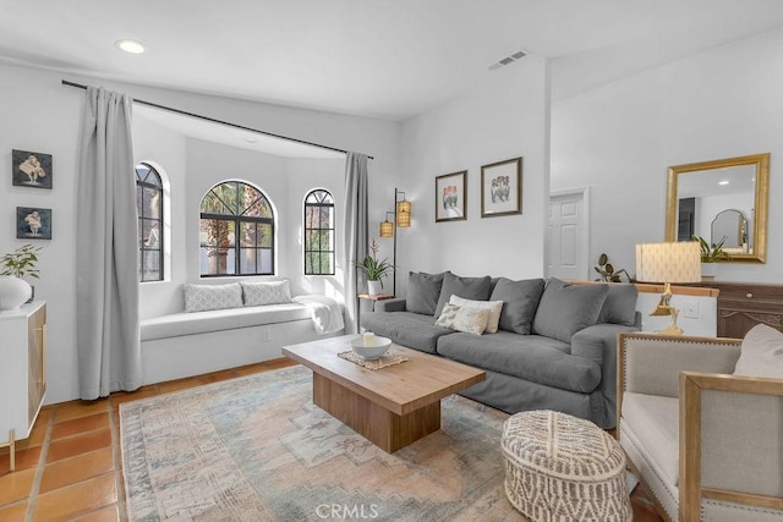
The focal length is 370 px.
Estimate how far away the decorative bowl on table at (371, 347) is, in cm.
240.2
